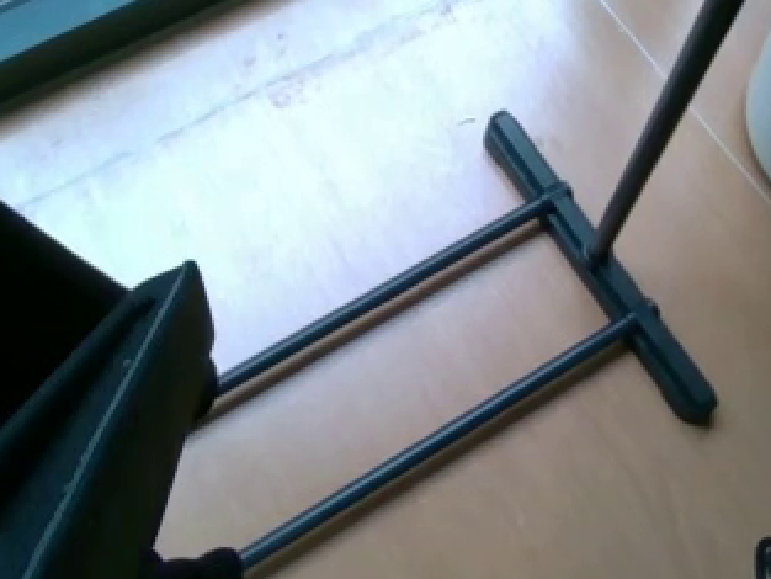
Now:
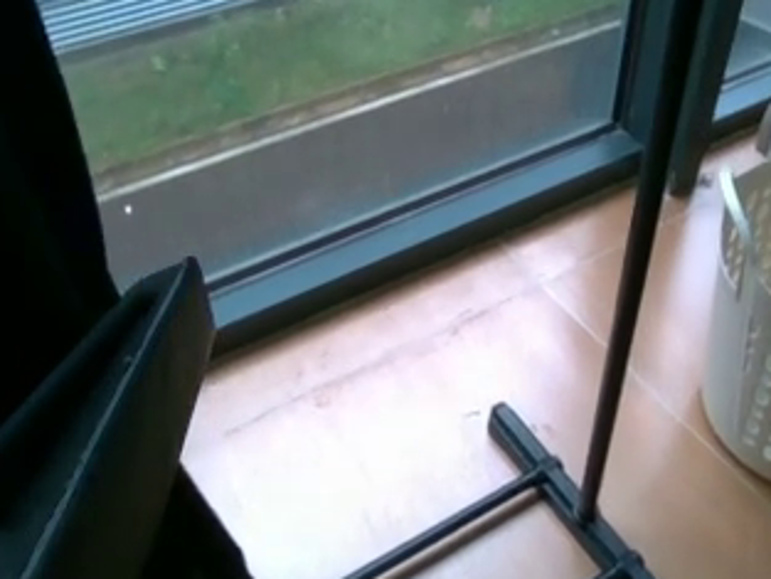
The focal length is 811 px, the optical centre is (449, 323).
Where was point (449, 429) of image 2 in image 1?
[437, 140]
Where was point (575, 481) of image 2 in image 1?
[588, 215]
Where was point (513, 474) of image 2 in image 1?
[514, 201]
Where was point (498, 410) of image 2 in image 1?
[499, 119]
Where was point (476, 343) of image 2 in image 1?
[473, 28]
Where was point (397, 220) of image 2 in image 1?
out of view
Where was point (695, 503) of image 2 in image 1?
[725, 241]
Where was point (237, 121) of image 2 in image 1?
out of view
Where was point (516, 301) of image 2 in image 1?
out of view
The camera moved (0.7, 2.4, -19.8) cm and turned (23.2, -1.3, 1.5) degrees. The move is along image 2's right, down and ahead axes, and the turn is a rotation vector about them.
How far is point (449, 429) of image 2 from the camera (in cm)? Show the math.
Same point in image 1: (437, 140)
Lens distortion: small
Corrected for the turn = (437, 140) rotated by (-23.2, 1.3, -1.5) degrees = (455, 473)
Parallax in y = 473 - 429 = 44 px
Pixels from centre = 473 - 323 = 150 px
Depth = (focal length × move down - pixels from centre × move ahead) / parallax = (811 × 2.4 - 150 × (-19.8)) / 44 = (1946.4 - (-2970)) / 44 = 4916.4 / 44 = 111.7 cm
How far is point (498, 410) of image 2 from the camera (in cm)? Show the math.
Same point in image 1: (499, 119)
Lens distortion: small
Corrected for the turn = (499, 119) rotated by (-23.2, 1.3, -1.5) degrees = (516, 451)
Parallax in y = 451 - 410 = 41 px
Pixels from centre = 451 - 323 = 128 px
Depth = (focal length × move down - pixels from centre × move ahead) / parallax = (811 × 2.4 - 128 × (-19.8)) / 41 = (1946.4 - (-2534.4)) / 41 = 4480.8 / 41 = 109.3 cm
